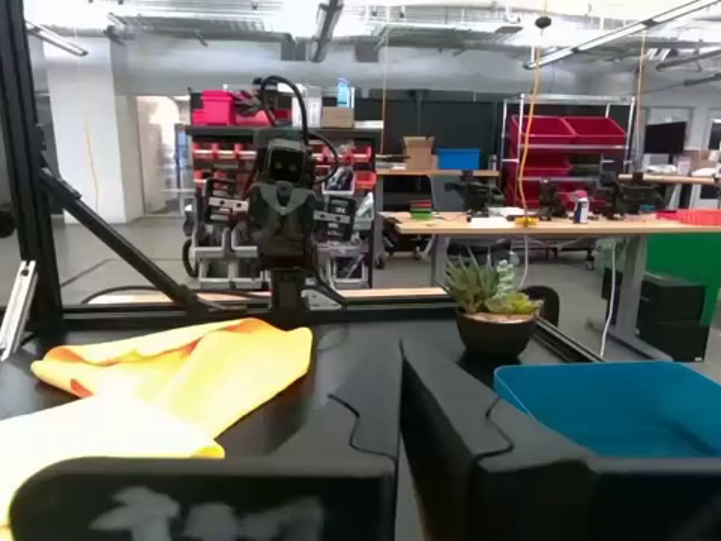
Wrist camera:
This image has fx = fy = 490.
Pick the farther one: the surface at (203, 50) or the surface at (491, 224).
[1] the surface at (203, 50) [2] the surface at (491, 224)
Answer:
[1]
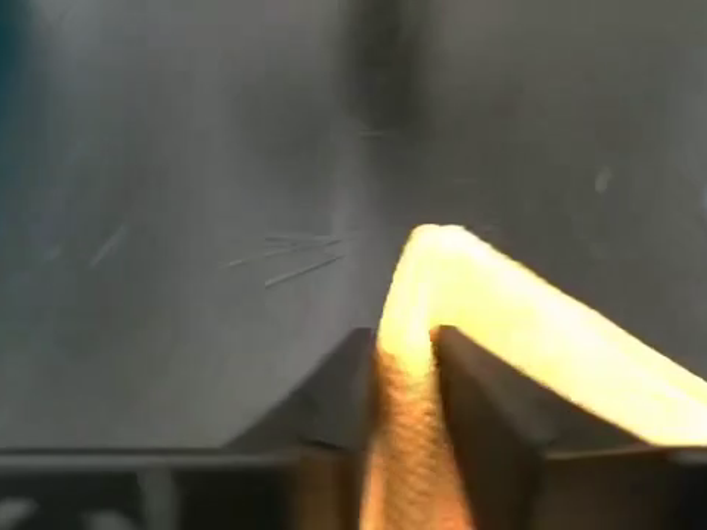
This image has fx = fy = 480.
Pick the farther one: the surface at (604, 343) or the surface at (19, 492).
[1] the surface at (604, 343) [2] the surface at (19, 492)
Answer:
[1]
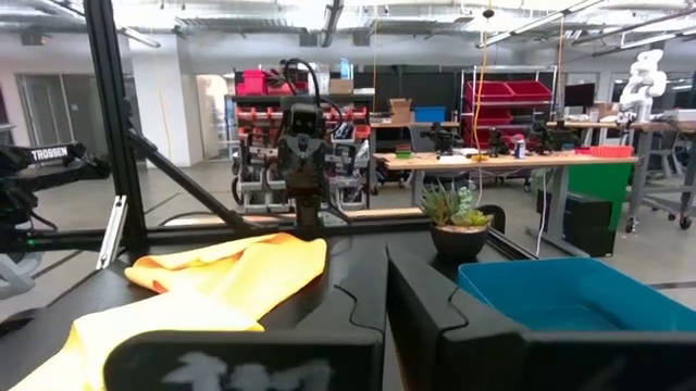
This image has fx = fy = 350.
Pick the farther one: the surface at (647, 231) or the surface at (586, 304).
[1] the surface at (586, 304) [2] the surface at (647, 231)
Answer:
[2]
